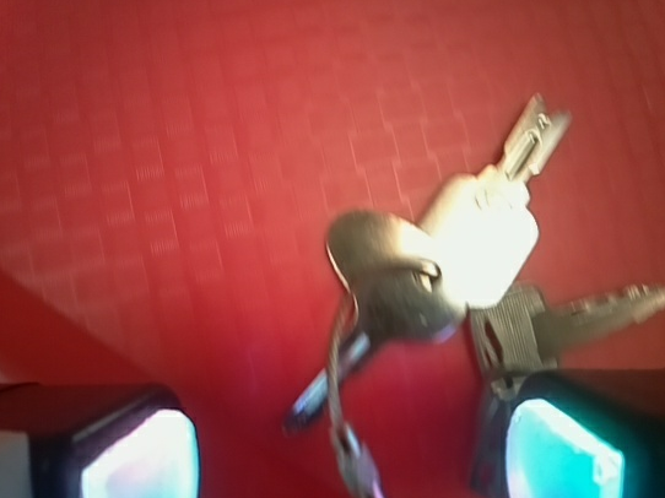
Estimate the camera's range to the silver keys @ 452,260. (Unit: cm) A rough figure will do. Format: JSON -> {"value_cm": 9}
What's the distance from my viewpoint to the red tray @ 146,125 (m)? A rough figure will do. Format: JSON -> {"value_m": 0.09}
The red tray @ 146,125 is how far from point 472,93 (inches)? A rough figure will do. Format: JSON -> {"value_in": 3}
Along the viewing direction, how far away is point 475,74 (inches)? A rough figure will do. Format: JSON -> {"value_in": 4}
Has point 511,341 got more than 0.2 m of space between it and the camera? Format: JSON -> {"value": false}
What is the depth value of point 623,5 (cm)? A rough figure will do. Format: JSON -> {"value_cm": 10}
